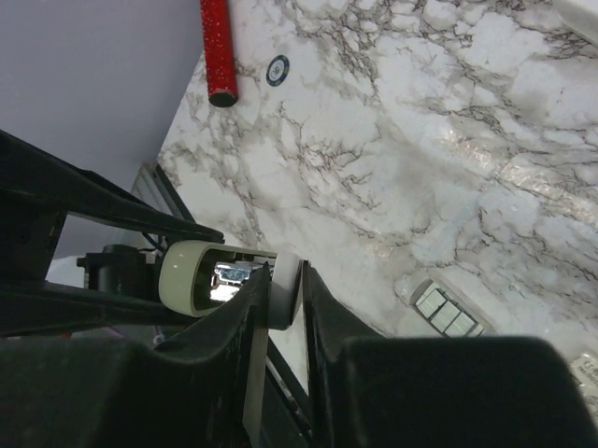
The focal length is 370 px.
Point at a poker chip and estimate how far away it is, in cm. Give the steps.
Location: (277, 72)
Edges: (271, 84), (284, 57)
Size in the image = sqrt((284 - 271)^2 + (84 - 57)^2) = 30 px
Physical size: about 3.6 cm
Distance = focal length * physical size / size in the image = 370 * 3.6 / 30 = 44.4 cm
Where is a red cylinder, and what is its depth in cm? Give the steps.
Location: (222, 93)
Edges: (205, 54), (233, 51)
Size in the image = sqrt((233 - 205)^2 + (54 - 51)^2) = 28 px
Physical size: about 4.0 cm
Distance = focal length * physical size / size in the image = 370 * 4.0 / 28 = 52.9 cm
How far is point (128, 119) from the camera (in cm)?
63.7
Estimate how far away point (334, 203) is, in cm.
38.0
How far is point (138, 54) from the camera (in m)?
0.584
